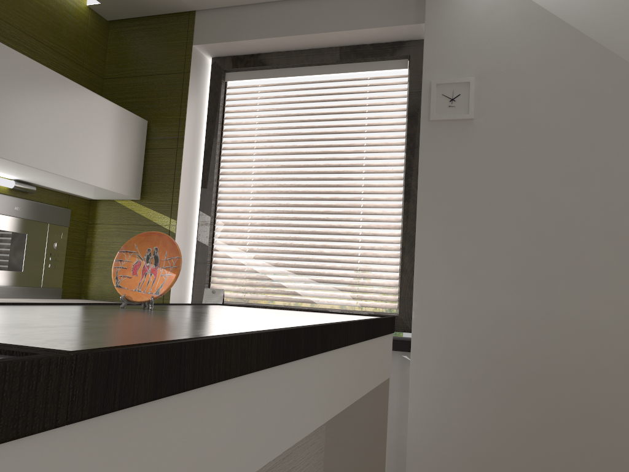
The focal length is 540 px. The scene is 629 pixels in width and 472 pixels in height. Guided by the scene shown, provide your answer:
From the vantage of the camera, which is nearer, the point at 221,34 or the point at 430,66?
the point at 430,66

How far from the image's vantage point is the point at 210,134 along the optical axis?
301 centimetres

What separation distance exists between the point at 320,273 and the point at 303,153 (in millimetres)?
632

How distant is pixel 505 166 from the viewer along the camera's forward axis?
2251 millimetres

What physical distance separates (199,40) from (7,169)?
120 centimetres

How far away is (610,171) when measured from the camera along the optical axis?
6.97 feet

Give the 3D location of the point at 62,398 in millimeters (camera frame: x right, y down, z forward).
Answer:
(-189, 122, 409)

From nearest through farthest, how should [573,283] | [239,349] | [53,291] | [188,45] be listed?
[239,349], [573,283], [53,291], [188,45]

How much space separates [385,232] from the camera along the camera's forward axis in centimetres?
269

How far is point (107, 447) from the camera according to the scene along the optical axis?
18.3 inches

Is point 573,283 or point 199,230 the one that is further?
point 199,230

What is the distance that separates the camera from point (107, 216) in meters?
2.97

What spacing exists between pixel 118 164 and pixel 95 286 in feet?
2.28

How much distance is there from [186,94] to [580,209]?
78.6 inches

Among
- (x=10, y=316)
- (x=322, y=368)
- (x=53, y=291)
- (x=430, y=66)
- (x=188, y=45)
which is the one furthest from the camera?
(x=188, y=45)

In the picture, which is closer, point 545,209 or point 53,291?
point 545,209

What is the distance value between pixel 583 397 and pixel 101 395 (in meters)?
2.06

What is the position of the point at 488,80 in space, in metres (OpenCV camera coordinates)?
(0.74, -0.66, 2.31)

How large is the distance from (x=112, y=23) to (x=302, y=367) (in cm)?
284

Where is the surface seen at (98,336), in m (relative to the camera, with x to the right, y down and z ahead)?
(-0.24, 0.11, 0.61)

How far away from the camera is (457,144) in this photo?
7.62 ft

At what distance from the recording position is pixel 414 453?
2.22m

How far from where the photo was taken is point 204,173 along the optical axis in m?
2.99
